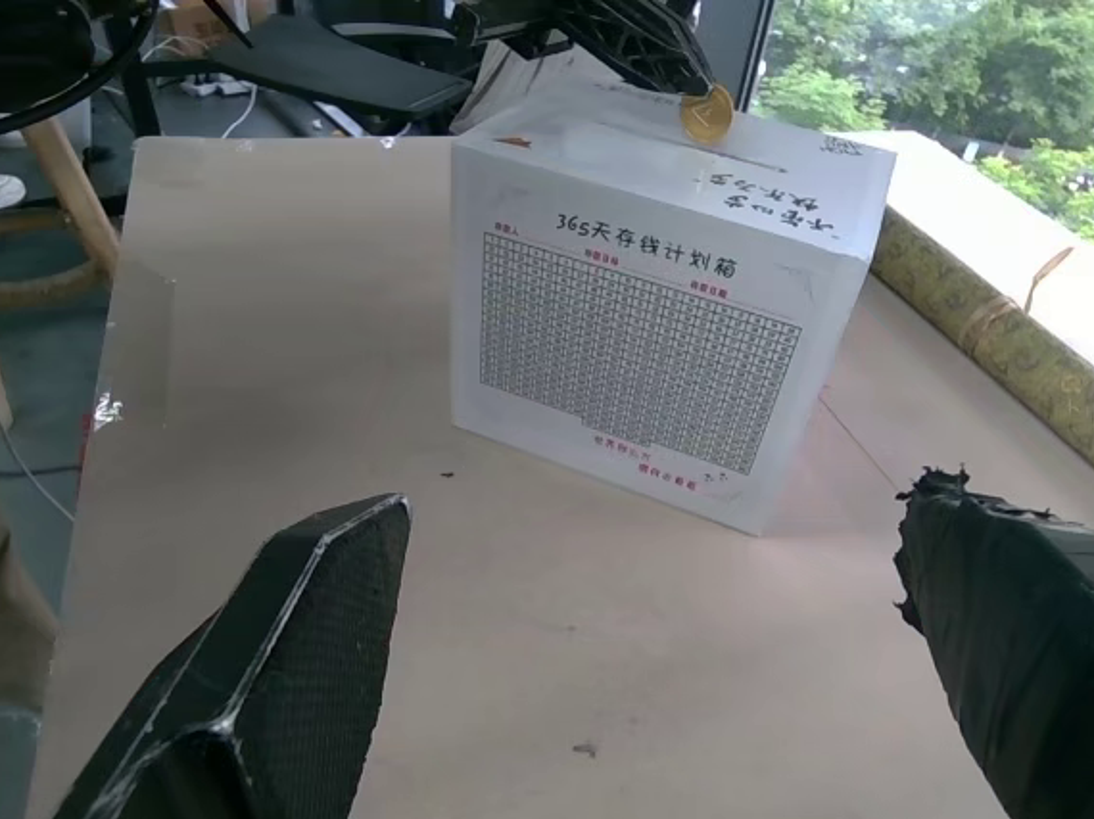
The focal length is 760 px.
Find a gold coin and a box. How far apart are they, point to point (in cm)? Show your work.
Gold coin: at (707, 116), depth ≈ 32.1 cm
Box: at (655, 286), depth ≈ 30.2 cm
Gap in the image plane ≈ 8.1 cm
Depth gap = 32.1 − 30.2 = 1.9 cm
Distance = √(gap in the image plane² + depth gap²) = √(8.1² + 1.9²) = 8.3 cm
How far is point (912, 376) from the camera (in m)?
0.465
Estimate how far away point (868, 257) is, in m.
0.266
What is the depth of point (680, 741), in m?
0.272
